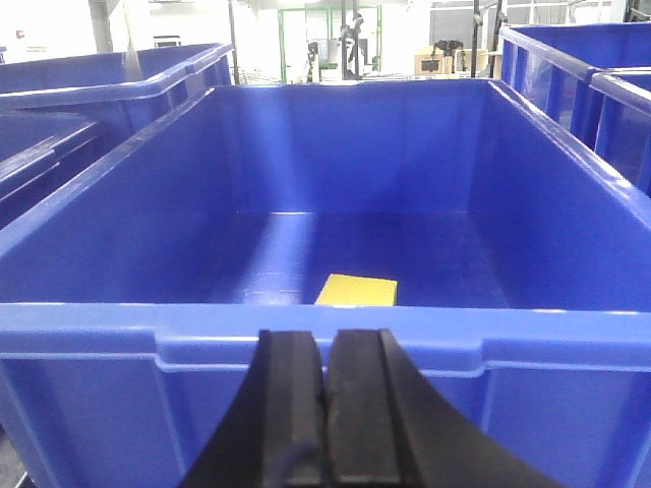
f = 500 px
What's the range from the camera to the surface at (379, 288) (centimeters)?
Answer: 37.0 cm.
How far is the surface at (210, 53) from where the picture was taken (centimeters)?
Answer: 68.3 cm.
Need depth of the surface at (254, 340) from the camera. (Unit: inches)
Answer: 7.1 in.
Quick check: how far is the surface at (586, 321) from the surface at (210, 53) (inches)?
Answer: 24.5 in.
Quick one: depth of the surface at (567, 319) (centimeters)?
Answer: 17.6 cm.
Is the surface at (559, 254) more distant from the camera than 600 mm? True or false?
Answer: False.
